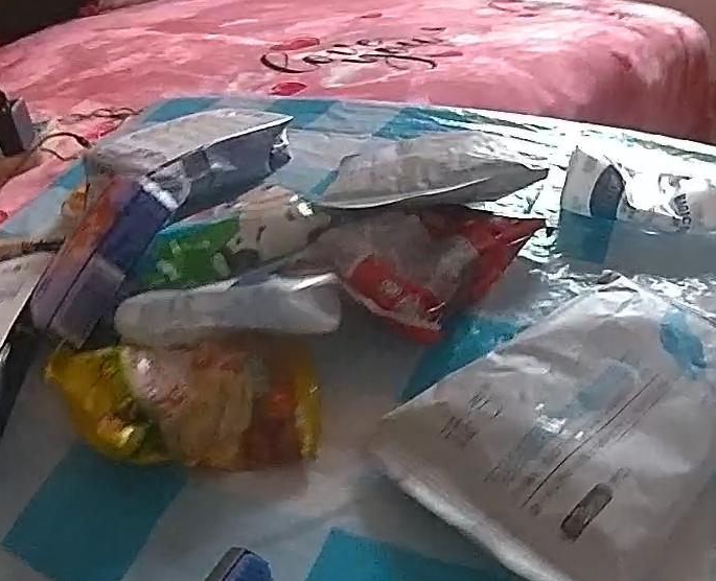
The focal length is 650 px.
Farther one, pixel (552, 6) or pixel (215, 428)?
pixel (552, 6)
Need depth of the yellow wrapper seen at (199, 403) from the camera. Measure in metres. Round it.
0.20
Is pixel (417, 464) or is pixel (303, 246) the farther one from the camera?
pixel (303, 246)
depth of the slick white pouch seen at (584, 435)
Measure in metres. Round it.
0.18
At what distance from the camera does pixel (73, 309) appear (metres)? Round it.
0.25
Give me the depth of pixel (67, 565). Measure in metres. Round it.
0.18
